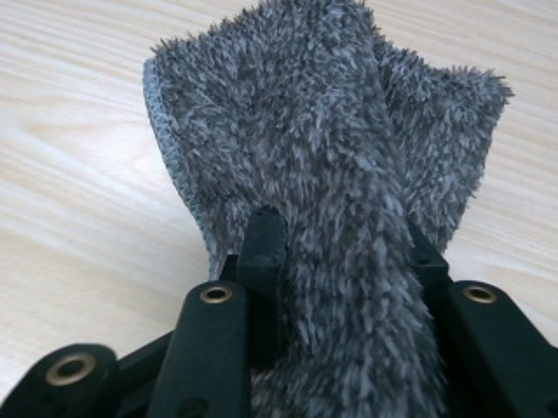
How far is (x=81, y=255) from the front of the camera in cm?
17.3

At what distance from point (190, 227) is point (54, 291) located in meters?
0.063

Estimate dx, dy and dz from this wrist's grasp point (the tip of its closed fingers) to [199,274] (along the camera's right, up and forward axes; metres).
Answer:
(-0.048, -0.021, 0.059)

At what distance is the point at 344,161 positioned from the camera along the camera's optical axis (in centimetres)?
8.9

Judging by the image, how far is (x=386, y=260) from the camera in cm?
7.4

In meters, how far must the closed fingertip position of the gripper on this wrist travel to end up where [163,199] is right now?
0.105

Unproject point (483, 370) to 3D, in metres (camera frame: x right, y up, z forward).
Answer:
(0.031, -0.024, 0.055)

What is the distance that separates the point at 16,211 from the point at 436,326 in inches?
7.48

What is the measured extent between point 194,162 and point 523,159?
19.5 centimetres

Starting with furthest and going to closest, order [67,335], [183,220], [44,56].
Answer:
[44,56], [183,220], [67,335]

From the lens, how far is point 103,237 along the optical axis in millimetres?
177

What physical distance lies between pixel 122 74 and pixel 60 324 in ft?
0.481

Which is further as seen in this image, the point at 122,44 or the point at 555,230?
the point at 122,44

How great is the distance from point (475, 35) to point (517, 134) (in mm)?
93

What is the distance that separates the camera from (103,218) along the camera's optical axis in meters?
0.182

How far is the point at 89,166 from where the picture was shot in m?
0.196

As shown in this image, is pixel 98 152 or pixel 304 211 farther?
pixel 98 152

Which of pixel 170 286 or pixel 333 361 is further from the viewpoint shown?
pixel 170 286

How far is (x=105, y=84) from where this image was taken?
0.223 metres

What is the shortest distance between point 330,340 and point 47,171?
18.0 cm

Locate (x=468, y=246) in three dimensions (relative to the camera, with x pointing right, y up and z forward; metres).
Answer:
(0.094, -0.019, 0.185)

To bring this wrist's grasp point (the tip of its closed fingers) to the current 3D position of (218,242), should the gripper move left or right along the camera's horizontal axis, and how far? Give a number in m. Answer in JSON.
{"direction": "left", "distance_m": 0.029}

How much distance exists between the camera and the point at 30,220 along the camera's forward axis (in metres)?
0.179

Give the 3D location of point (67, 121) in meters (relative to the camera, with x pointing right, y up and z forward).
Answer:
(-0.115, 0.048, 0.209)

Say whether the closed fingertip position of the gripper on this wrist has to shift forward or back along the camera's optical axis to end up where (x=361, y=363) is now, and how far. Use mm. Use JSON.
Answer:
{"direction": "back", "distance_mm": 46}

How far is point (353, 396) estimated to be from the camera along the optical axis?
0.064 meters

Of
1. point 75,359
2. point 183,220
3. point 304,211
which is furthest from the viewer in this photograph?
point 183,220
